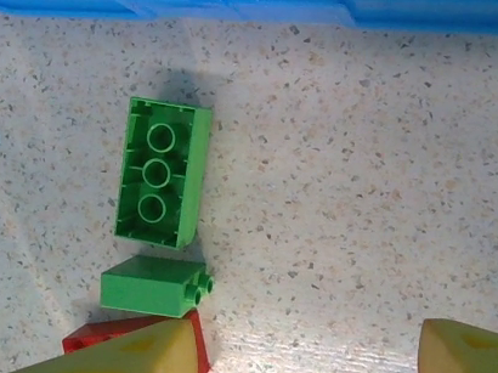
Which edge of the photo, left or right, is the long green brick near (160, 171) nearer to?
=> Left
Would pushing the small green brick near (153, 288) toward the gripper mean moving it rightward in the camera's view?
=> Yes
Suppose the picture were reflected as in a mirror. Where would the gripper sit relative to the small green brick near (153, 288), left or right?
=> Left
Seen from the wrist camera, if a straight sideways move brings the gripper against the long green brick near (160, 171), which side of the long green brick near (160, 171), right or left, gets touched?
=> Right
